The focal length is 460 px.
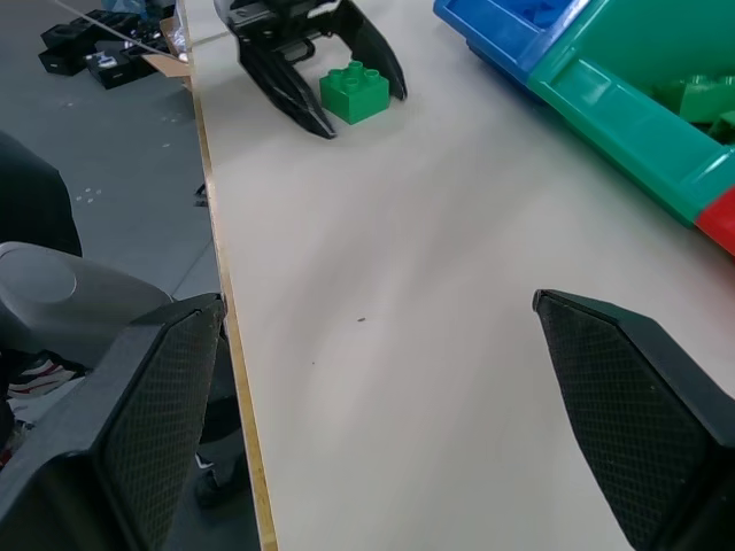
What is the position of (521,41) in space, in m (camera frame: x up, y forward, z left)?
(0.132, 0.260, -0.093)

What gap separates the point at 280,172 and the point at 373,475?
0.171m

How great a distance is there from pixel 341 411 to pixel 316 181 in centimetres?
13.2

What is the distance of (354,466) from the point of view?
153 millimetres

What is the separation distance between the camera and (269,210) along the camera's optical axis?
0.237 m

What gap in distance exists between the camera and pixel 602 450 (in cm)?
7.7

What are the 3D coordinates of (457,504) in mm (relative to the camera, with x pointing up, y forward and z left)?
(-74, 143, -31)

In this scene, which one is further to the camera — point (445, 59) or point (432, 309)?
point (445, 59)

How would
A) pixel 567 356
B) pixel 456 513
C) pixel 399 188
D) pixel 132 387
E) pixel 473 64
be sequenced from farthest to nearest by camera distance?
pixel 473 64
pixel 399 188
pixel 456 513
pixel 567 356
pixel 132 387

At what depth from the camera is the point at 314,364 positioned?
17.9 cm

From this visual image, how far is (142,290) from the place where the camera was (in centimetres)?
44.1

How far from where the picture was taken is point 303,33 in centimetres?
30.7

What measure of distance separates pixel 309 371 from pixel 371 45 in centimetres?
22.3

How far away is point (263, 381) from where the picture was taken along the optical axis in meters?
0.175

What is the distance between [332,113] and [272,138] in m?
0.043

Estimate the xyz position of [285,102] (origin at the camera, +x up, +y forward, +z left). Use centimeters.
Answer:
(10.3, 27.6, 4.5)

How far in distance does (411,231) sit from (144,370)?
170 millimetres

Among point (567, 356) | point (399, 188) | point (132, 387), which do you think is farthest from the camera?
point (399, 188)

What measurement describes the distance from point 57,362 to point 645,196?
0.430 m

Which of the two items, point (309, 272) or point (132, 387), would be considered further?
point (309, 272)

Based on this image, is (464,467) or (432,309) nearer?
(464,467)

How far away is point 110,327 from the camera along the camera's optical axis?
38.5 centimetres

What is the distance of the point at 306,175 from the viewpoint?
25.5 cm
